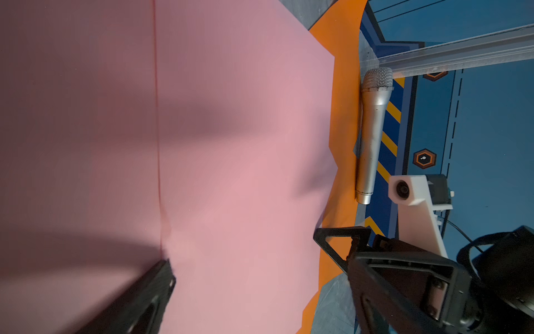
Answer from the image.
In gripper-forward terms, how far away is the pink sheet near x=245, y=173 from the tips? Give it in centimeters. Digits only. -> 5.2
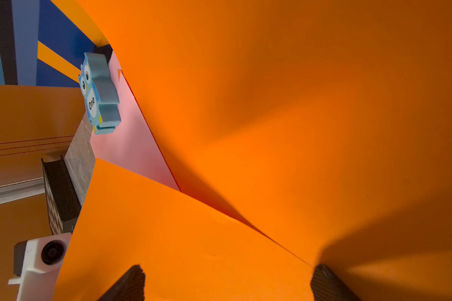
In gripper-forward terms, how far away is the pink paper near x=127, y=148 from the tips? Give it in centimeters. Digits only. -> 14.3
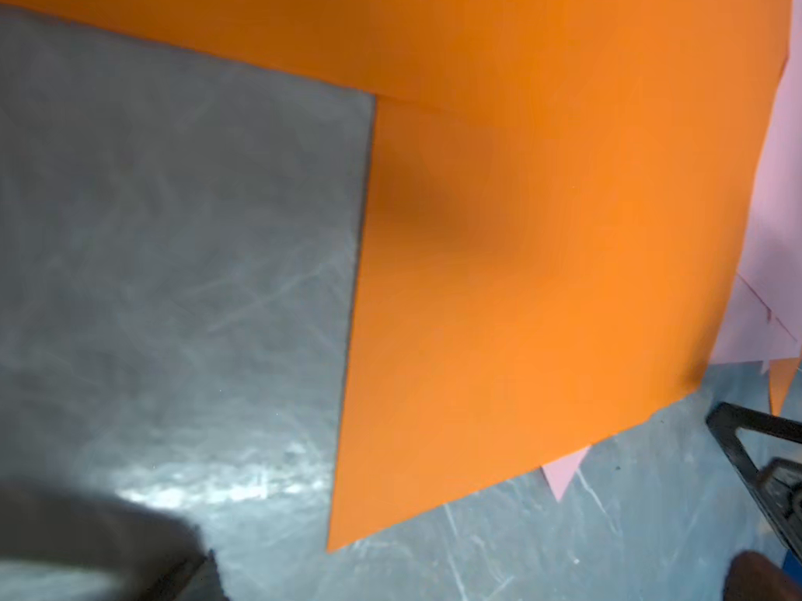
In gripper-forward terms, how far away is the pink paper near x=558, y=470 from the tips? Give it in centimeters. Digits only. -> 7.2
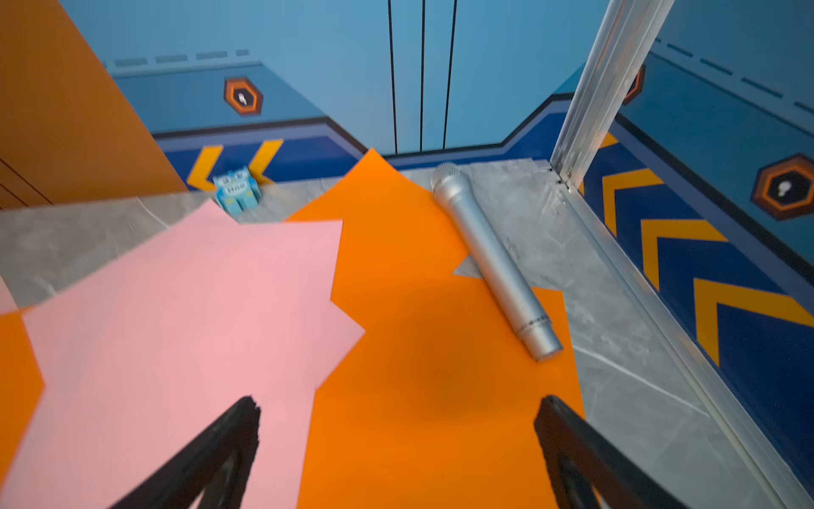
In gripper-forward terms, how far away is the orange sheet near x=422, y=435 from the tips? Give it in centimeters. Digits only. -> 7.6
